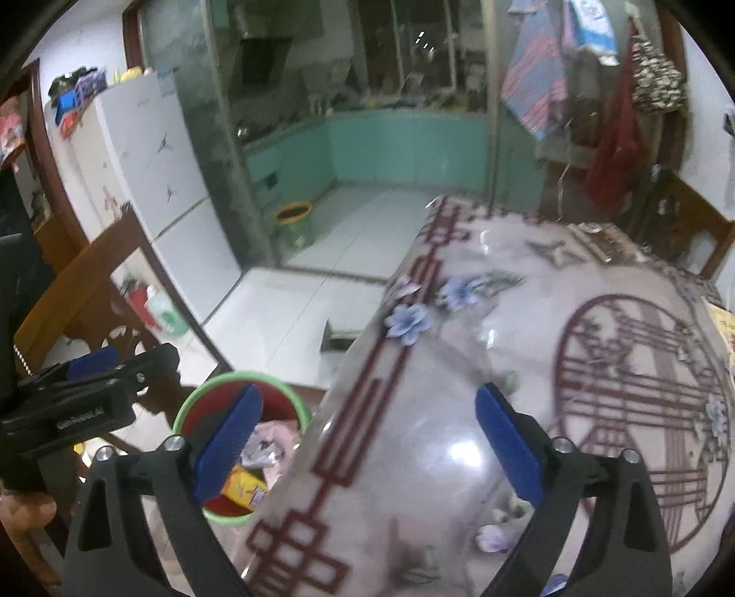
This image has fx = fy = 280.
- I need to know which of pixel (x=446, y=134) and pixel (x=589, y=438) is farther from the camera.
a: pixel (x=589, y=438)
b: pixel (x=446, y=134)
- b
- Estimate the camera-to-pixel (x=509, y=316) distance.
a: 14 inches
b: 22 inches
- a
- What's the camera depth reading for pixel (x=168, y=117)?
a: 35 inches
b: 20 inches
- a
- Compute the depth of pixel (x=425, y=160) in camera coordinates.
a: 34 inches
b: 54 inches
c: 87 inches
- c
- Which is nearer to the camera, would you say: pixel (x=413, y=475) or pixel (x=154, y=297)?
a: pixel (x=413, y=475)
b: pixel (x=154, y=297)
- a
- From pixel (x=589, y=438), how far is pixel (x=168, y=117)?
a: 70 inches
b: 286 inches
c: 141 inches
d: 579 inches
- a
